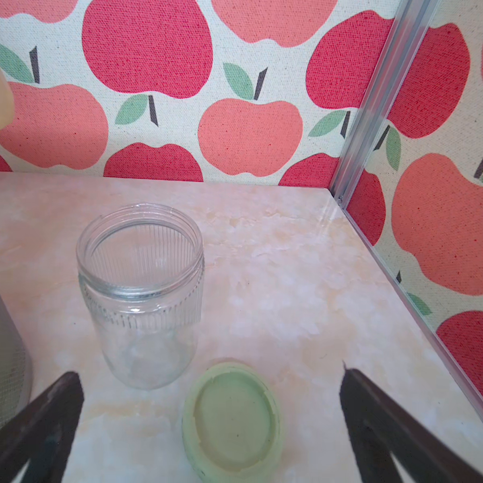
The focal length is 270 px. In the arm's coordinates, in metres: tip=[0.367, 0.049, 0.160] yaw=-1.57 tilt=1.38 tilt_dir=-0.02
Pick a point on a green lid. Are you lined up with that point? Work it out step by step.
Green lid: pixel (231, 418)
Where the gripper would land if lowered vertically: below the image
Error right in the image ≈ 0.030 m
Error up in the image ≈ 0.043 m
Image right, in the arm's axes = (cos(yaw), sin(yaw)) = (cos(-1.57), sin(-1.57)) = (0.001, -1.000)
Image up, in the arm's axes = (-sin(yaw), cos(yaw)) = (1.000, 0.001)
Move = error right · image right + error up · image up = 0.030 · (0.001, -1.000) + 0.043 · (1.000, 0.001) = (0.043, -0.030) m
New position = tip + move = (0.367, 0.049) + (0.043, -0.030) = (0.410, 0.019) m
Distance to move = √(0.043² + (-0.030)²) = 0.052 m
Lined up (within 0.02 m)? 0.052 ≥ 0.02, so no
